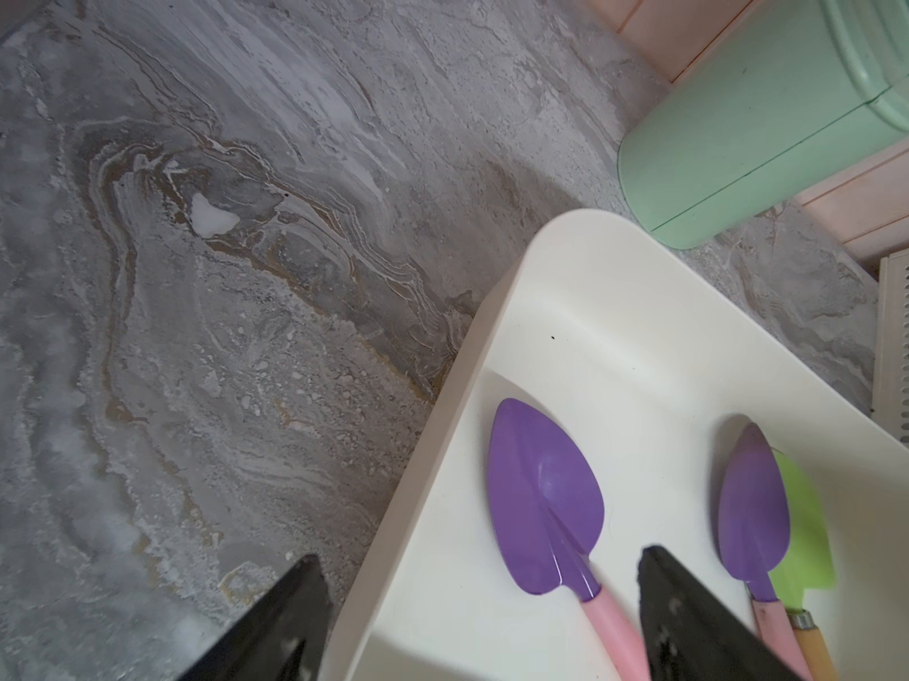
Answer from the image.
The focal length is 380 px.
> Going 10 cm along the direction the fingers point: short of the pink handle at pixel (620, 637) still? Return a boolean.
false
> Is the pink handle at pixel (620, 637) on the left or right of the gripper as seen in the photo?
right
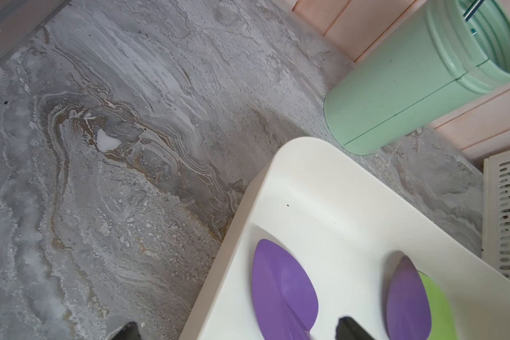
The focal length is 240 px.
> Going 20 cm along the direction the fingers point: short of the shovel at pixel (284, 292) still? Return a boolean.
false
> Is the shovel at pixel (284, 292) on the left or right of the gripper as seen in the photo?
right
